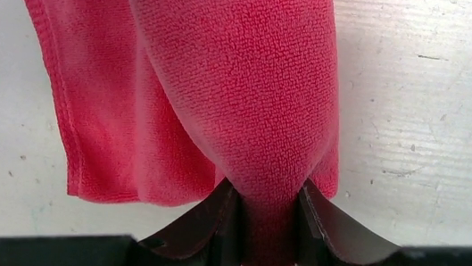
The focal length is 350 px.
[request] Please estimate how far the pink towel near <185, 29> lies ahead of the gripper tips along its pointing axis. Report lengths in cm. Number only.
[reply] 1.5
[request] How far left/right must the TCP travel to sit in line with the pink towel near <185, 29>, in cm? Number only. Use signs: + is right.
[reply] -2.6
